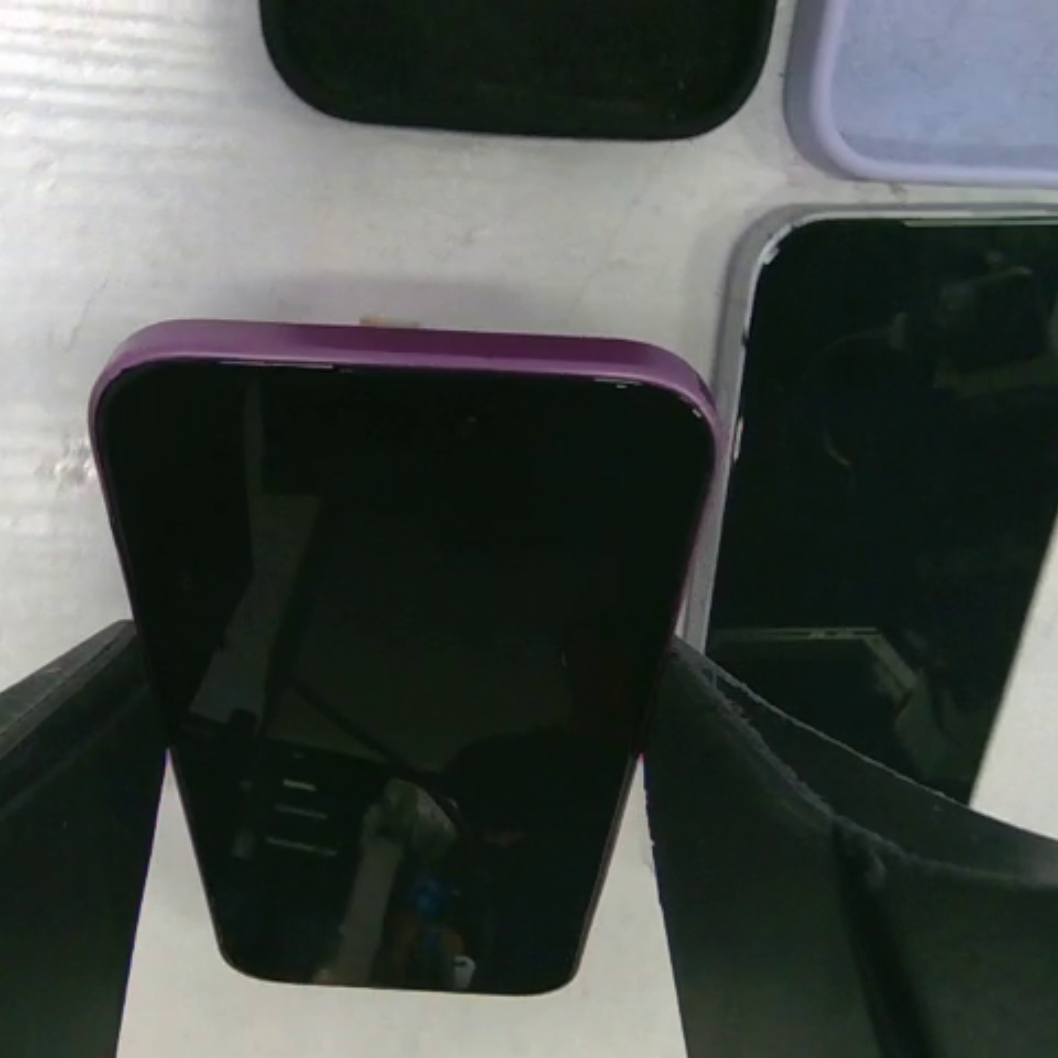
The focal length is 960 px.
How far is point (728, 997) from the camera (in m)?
0.100
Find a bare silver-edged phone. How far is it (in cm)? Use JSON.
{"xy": [920, 486], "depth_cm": 17.9}
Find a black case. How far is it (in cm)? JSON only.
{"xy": [521, 56], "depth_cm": 14.3}
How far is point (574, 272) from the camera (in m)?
0.163
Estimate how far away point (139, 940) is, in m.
0.212
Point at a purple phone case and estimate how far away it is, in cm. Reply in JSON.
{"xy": [406, 510], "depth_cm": 11.2}
